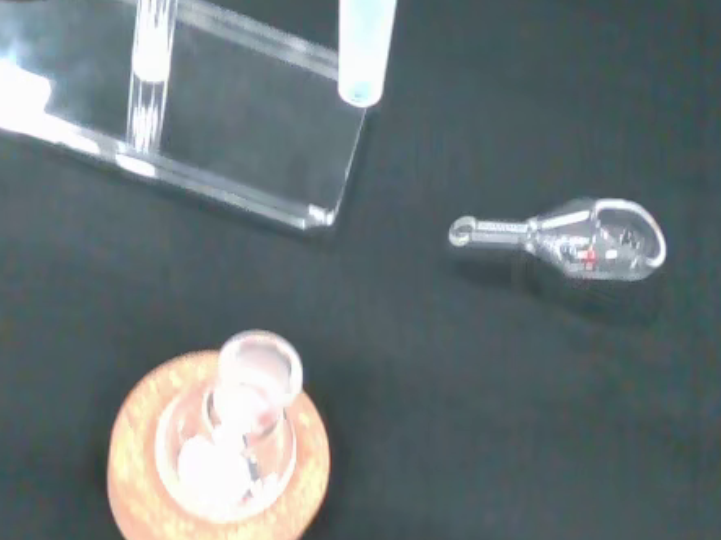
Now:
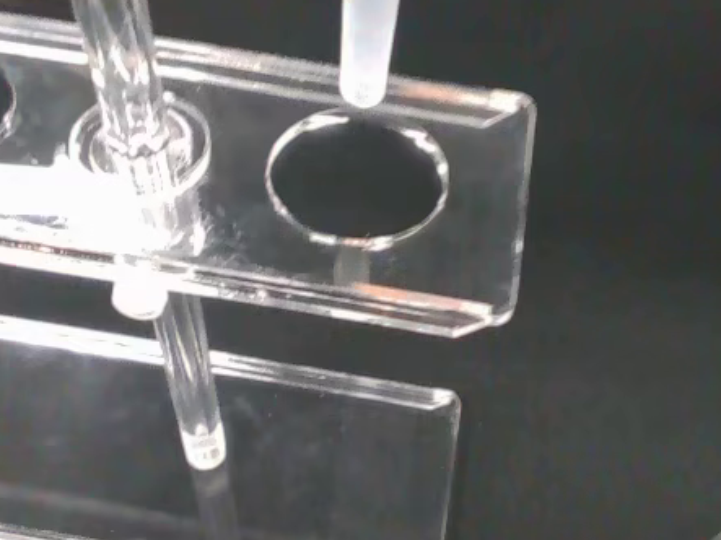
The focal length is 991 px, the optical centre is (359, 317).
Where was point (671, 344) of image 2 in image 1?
[550, 76]
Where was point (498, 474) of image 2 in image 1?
[397, 141]
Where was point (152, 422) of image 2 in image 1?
[100, 36]
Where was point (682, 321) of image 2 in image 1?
[562, 61]
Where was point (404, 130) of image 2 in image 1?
out of view
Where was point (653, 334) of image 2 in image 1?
[537, 66]
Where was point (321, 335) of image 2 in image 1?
[258, 4]
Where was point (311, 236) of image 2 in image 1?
out of view
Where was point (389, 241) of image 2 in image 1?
out of view
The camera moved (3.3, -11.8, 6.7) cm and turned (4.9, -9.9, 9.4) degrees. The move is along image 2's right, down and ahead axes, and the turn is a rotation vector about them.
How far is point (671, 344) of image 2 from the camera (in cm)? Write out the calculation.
In image 1: (550, 76)
Lens distortion: small
Corrected for the turn = (550, 76) rotated by (-4.9, 9.9, -9.4) degrees = (692, 112)
Parallax in y = 112 − 344 = -232 px
Pixels from centre = 112 − 317 = -205 px
Depth = (focal length × move down − pixels from centre × move ahead) ÷ parallax = (991 × (-11.8) − (-205) × 6.7) ÷ (-232) = (-11693.8 − (-1373.5)) ÷ (-232) = -10320.3 ÷ (-232) = 44.5 cm
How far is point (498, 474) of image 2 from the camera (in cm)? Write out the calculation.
In image 1: (397, 141)
Lens distortion: small
Corrected for the turn = (397, 141) rotated by (-4.9, 9.9, -9.4) degrees = (546, 207)
Parallax in y = 207 − 474 = -267 px
Pixels from centre = 207 − 317 = -110 px
Depth = (focal length × move down − pixels from centre × move ahead) ÷ parallax = (991 × (-11.8) − (-110) × 6.7) ÷ (-267) = (-11693.8 − (-737)) ÷ (-267) = -10956.8 ÷ (-267) = 41.0 cm
